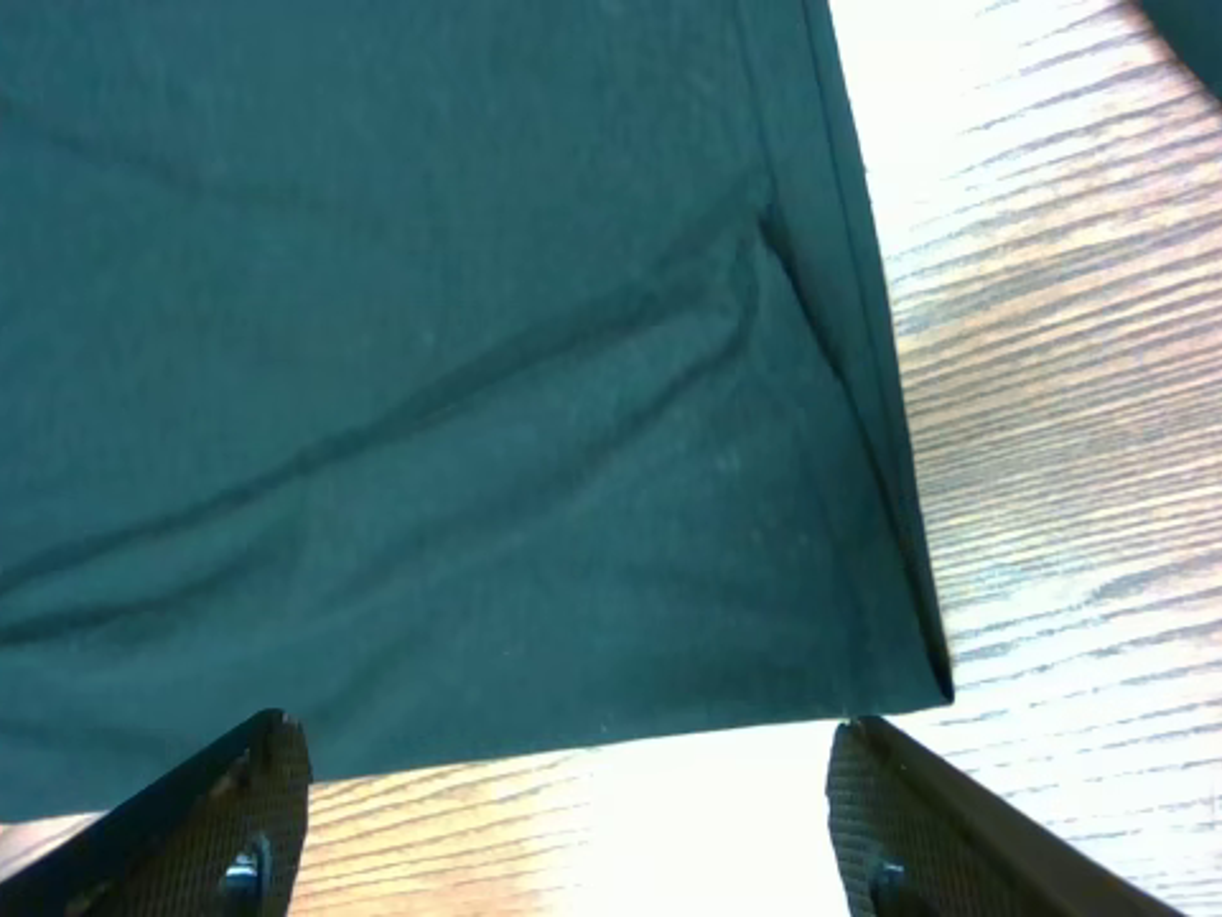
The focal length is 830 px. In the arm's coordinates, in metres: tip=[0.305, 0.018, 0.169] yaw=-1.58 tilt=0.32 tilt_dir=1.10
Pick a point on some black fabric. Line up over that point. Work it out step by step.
Black fabric: at (332, 393)
Where the gripper would land: (729, 411)
Gap right in the image ≈ -0.143 m
Gap up in the image ≈ -0.004 m
Image right, in the arm's axes = (cos(yaw), sin(yaw)) = (cos(-1.58), sin(-1.58)) = (-0.009, -1.000)
Image up, in the arm's axes = (-sin(yaw), cos(yaw)) = (1.000, -0.009)
Move = gap right × image right + gap up × image up = -0.143 × (-0.009, -1.000) + (-0.004) × (1.000, -0.009) = (-0.003, 0.143) m
New position = tip + move = (0.305, 0.018) + (-0.003, 0.143) = (0.302, 0.161) m
Length of the move = √((-0.003)² + 0.143²) = 0.143 m
Lined up to begin with (within 0.02 m)? 0.143 ≥ 0.02, so no
